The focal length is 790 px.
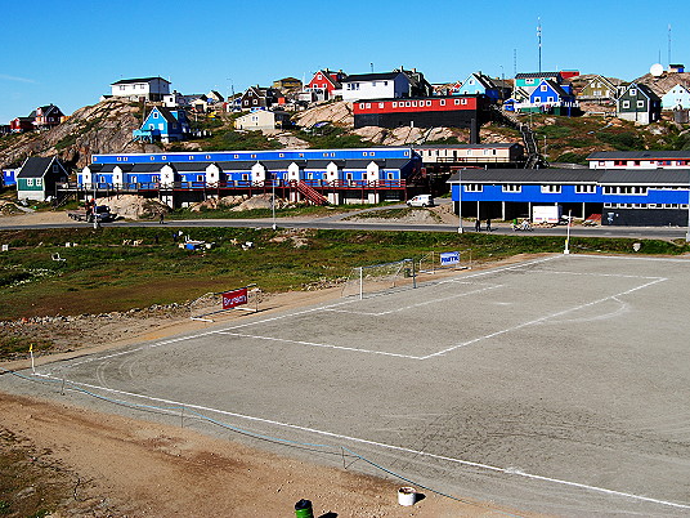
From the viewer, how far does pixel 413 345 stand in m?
33.9

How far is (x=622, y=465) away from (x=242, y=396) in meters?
12.7

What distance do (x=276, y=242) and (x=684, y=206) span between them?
38.2 metres

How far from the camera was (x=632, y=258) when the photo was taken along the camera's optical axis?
59.4m

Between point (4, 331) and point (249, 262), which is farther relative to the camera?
point (249, 262)

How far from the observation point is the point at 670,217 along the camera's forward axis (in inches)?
2878

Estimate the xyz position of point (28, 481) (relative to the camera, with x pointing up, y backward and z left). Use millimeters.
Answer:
(-5826, -20939, 8290)

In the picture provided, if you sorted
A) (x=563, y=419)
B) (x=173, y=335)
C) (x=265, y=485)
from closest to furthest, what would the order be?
(x=265, y=485) < (x=563, y=419) < (x=173, y=335)

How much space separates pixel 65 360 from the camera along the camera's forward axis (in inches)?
1304

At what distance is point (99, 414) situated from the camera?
25842mm

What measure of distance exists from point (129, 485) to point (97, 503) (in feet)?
3.60

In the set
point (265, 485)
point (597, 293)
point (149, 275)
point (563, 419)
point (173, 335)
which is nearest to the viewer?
point (265, 485)

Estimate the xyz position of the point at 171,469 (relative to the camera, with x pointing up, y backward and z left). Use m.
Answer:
(-5.63, -21.30, 4.63)

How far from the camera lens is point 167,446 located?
75.2 ft

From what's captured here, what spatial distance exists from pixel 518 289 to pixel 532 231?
29229 mm

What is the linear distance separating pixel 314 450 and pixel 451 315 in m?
19.2

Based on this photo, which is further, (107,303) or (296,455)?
(107,303)

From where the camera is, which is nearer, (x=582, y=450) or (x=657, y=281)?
(x=582, y=450)

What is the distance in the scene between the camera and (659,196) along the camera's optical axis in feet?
240

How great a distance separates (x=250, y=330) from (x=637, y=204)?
49500 millimetres

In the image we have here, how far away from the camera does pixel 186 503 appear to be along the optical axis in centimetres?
1929

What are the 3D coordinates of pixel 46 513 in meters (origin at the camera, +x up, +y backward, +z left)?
(-6.08, -19.08, 7.13)

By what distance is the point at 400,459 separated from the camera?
2133 centimetres
